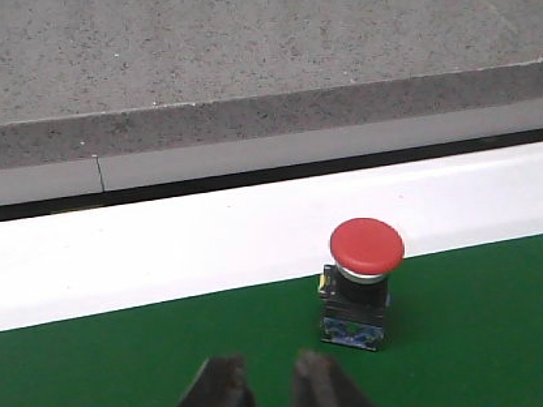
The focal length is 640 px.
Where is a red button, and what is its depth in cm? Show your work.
Location: (367, 247)
Edges: (330, 246), (403, 246)
Span in pixels = 403 − 330 = 73 px
True span ≈ 3.7 cm
Distance from the camera = focal length × true span / span in pixels = 640 × 3.7 / 73 = 32.4 cm
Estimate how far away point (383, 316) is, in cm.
35.0
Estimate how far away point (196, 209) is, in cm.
54.2
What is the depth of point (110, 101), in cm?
48.3
